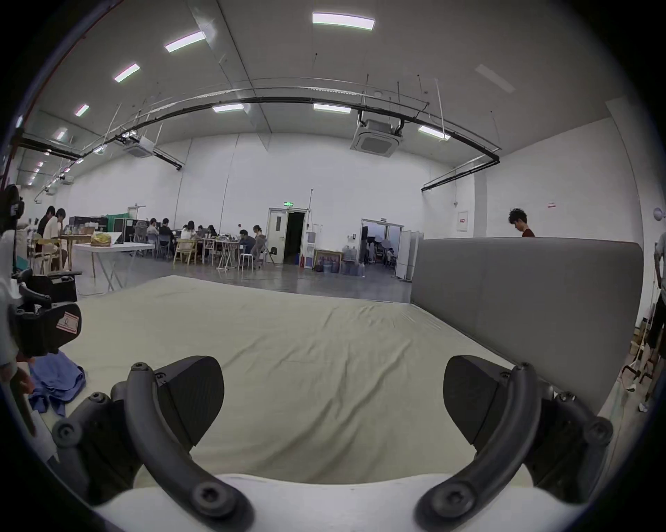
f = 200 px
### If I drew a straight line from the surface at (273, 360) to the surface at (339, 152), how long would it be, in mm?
8170 mm

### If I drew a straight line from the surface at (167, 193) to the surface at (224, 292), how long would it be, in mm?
9358 mm

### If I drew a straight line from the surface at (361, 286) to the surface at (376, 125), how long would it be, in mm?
3833 mm

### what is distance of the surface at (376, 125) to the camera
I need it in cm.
336.6 cm

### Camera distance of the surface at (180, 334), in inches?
20.8 in

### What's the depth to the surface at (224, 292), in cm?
112.0 cm

